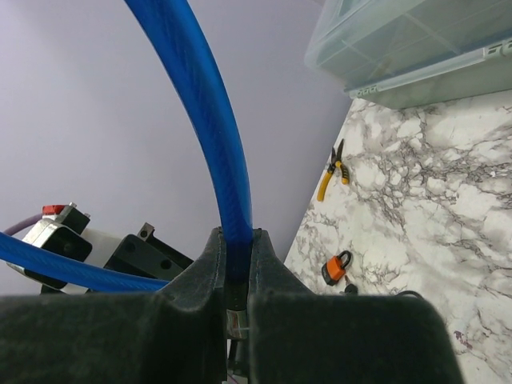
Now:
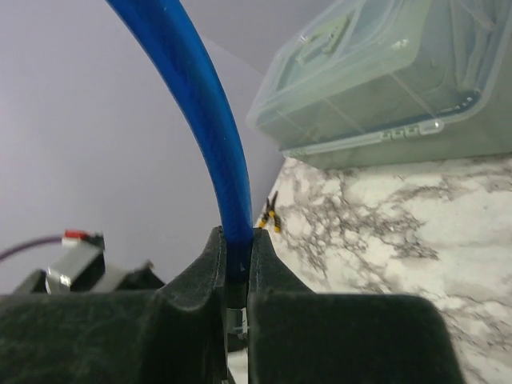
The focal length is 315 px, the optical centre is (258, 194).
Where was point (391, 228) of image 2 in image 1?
[492, 173]
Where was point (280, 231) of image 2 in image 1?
[348, 183]
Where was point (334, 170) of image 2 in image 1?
[413, 108]
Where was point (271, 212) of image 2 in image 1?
[338, 162]
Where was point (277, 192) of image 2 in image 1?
[343, 140]
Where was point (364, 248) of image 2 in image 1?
[454, 198]
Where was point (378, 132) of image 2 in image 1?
[478, 49]
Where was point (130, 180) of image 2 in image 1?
[190, 138]
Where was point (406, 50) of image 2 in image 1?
out of view
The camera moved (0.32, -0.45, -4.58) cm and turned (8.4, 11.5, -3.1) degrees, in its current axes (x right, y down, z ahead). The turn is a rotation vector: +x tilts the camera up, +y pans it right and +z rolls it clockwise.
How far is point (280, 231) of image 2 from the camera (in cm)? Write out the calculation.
Match in image 1: (348, 183)
Lens distortion: small
Without the rotation = (348, 183) rotated by (-8.4, -11.5, 3.1) degrees = (282, 232)
Parallax in x = 282 − 280 = 2 px, too small to triangulate
Depth ≈ 75.8 cm
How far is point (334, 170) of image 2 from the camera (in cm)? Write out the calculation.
Match in image 1: (413, 108)
Lens distortion: small
Without the rotation = (413, 108) rotated by (-8.4, -11.5, 3.1) degrees = (340, 167)
Parallax in x = 340 − 334 = 6 px, too small to triangulate
Depth ≈ 67.6 cm
